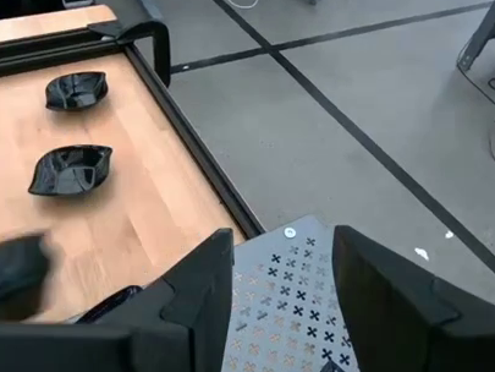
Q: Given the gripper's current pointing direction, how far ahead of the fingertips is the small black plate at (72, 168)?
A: 0.369 m
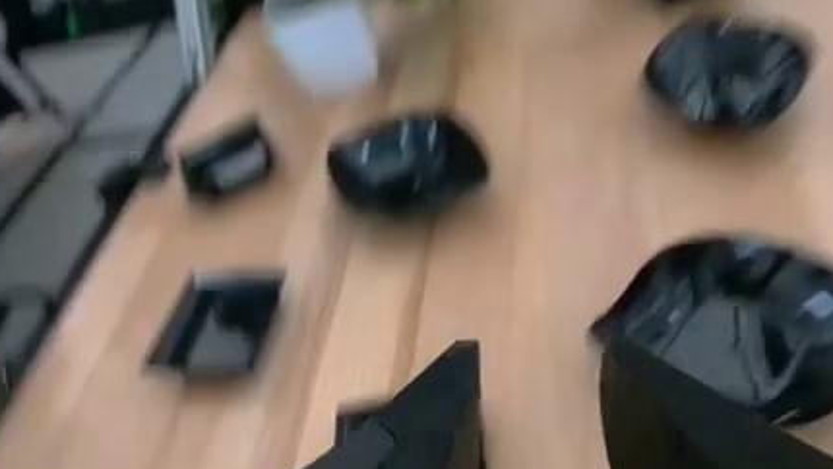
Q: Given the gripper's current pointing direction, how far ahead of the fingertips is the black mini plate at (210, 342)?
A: 0.187 m
